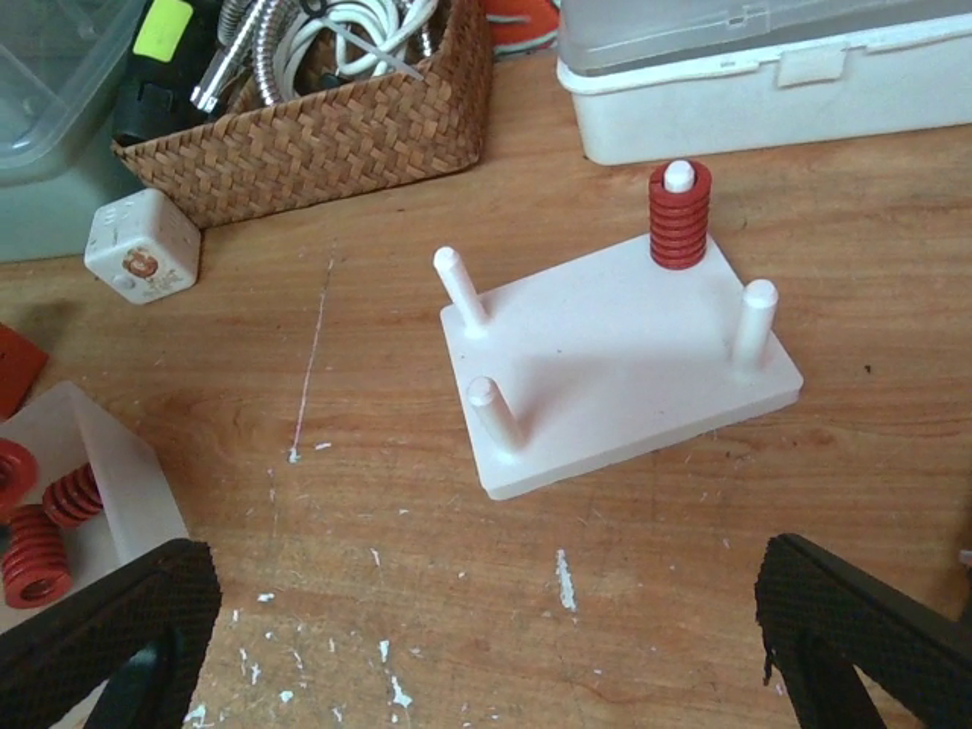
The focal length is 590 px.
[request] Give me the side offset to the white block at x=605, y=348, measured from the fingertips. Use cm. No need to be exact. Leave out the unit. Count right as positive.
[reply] 6
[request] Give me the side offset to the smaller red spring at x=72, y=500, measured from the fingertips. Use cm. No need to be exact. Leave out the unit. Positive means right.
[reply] -24
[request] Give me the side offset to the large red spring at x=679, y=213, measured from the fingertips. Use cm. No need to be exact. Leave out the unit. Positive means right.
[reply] 9
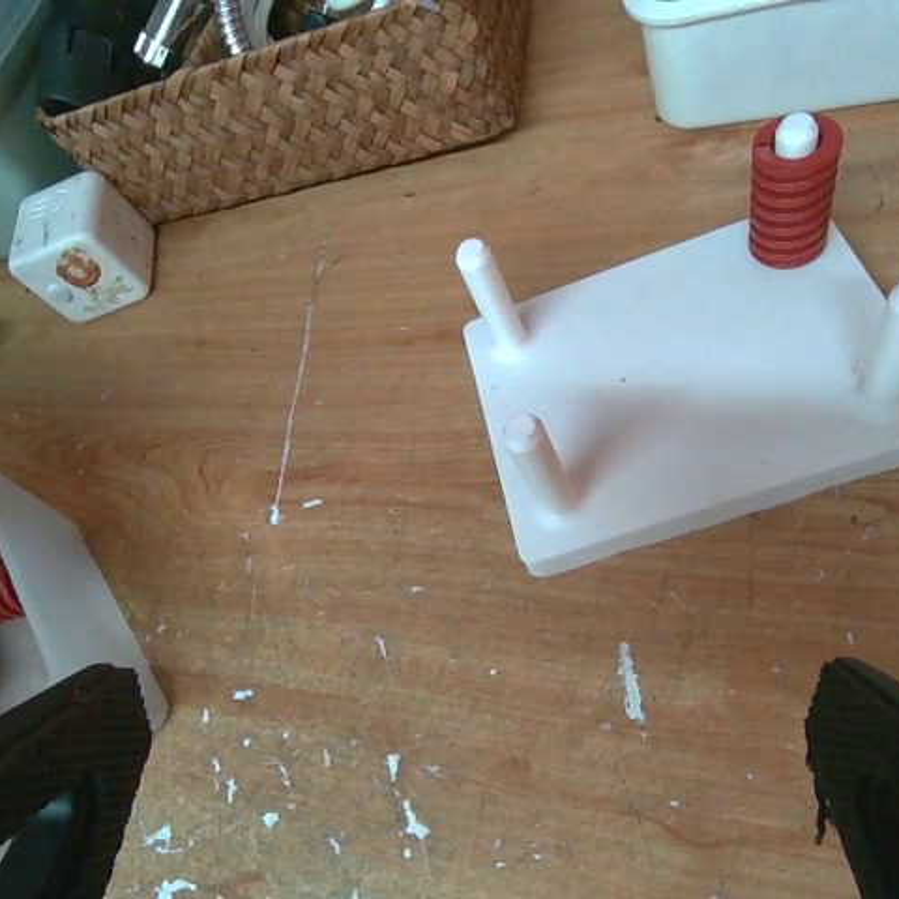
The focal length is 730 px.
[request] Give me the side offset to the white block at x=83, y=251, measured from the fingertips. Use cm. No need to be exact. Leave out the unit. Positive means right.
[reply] -22
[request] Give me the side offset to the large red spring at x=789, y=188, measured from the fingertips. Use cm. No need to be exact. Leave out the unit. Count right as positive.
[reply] 11
